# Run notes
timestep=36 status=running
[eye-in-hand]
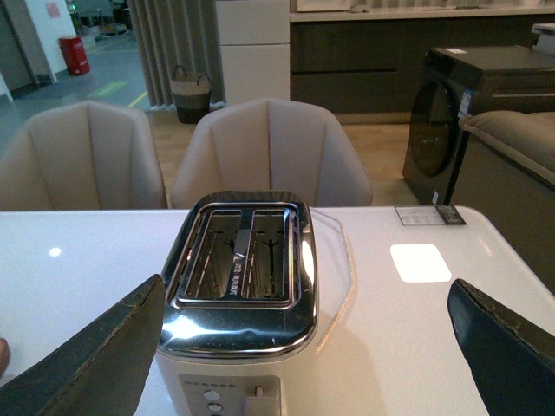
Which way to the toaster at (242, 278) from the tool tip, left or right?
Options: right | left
left
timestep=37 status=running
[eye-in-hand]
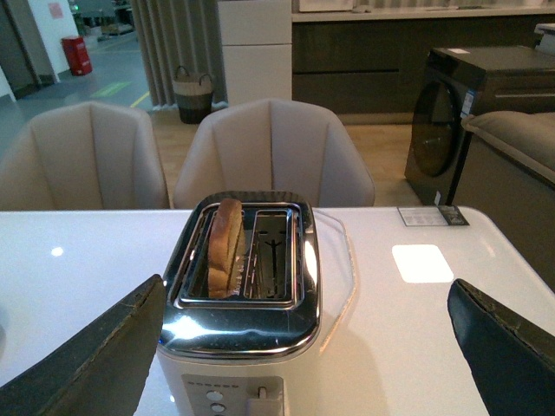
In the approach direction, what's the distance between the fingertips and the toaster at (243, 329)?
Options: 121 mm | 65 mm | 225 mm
121 mm
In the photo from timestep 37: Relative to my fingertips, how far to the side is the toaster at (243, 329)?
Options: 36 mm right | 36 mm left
36 mm left
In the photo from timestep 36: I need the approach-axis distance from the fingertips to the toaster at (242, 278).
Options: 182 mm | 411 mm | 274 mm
182 mm
